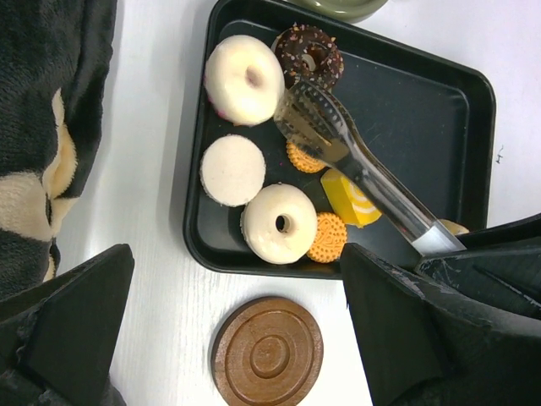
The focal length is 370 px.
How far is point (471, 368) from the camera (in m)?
0.067
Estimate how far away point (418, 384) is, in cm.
8.6
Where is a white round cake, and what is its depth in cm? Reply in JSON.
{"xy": [233, 169], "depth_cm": 29.8}
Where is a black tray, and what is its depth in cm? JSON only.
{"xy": [418, 94], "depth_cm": 40.5}
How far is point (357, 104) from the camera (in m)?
0.376
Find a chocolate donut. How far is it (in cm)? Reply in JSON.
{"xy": [309, 55], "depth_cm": 33.2}
